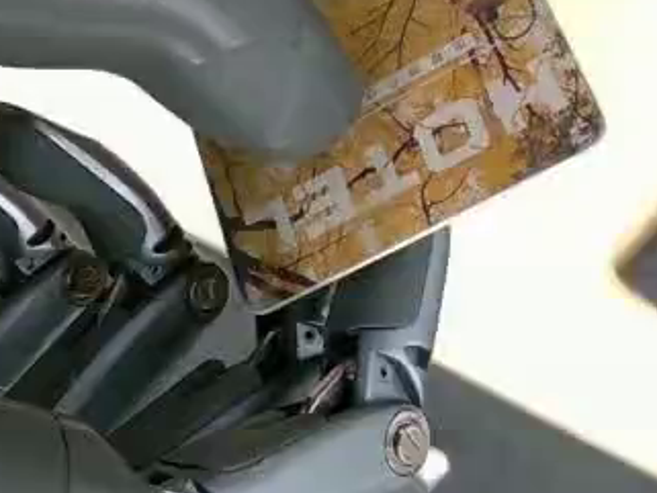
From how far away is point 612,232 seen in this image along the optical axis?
16.32 inches

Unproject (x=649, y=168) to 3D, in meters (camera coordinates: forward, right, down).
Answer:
(0.400, 0.147, -0.035)

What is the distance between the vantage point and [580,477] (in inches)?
79.72

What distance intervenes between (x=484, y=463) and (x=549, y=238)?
1523mm

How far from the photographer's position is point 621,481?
2.109 meters

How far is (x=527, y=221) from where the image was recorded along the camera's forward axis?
387 millimetres

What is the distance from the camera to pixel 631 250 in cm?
42.4

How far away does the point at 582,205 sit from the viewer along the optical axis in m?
0.394

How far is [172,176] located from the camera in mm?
304

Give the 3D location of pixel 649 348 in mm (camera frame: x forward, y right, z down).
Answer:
(481, 176, 56)

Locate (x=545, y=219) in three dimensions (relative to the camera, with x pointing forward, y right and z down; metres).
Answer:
(0.391, 0.096, -0.012)

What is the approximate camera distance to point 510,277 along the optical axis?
40.4 centimetres

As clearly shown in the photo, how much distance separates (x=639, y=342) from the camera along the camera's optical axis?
474mm
